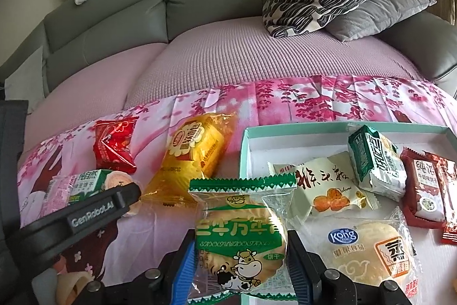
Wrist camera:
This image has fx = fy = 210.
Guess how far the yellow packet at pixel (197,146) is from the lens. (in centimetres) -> That's 17.2 cm.
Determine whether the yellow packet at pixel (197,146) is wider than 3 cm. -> yes
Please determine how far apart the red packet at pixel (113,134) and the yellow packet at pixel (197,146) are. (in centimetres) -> I get 12.1 cm.
